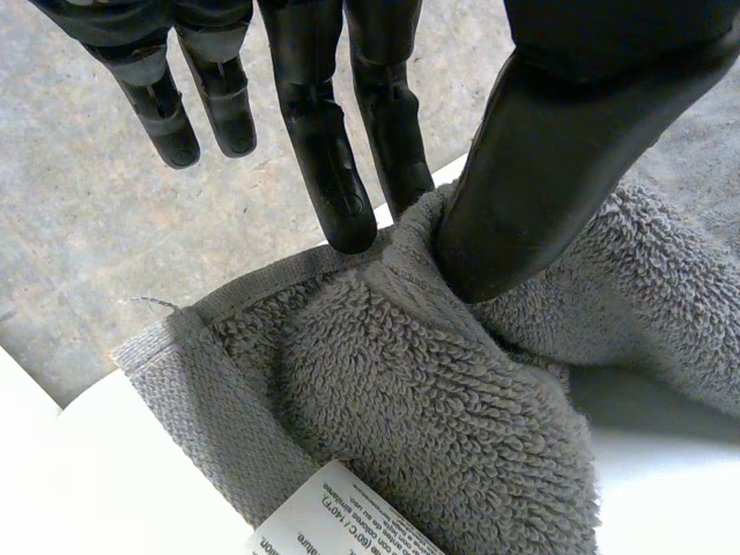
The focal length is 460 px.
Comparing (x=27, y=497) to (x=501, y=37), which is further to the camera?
(x=501, y=37)

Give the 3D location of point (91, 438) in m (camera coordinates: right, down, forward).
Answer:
(-0.287, 0.162, 0.462)

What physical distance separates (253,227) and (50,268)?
0.268 m

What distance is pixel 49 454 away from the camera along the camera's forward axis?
48.5 centimetres

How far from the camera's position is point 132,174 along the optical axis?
1.967 feet

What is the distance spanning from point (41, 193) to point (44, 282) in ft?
0.380

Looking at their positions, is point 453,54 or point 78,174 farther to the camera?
point 453,54

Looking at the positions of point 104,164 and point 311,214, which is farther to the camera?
point 311,214

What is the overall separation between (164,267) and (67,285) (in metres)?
0.122

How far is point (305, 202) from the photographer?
68.7cm

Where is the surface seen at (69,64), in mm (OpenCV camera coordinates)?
(-369, -266, 551)

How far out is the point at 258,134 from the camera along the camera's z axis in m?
0.642

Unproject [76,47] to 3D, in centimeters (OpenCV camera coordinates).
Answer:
(-35.9, -28.5, 54.9)

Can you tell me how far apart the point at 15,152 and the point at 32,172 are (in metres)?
0.029

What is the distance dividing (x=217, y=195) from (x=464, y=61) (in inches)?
17.44

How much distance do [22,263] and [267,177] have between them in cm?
33.4

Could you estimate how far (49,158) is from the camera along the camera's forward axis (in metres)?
0.564

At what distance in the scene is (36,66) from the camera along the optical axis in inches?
21.27

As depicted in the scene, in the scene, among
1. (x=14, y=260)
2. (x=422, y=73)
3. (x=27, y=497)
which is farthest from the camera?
(x=422, y=73)

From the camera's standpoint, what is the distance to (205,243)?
64.9 cm

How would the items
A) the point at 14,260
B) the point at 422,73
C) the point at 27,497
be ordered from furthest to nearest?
1. the point at 422,73
2. the point at 14,260
3. the point at 27,497

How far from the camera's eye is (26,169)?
55.9 centimetres

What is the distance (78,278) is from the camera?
603mm
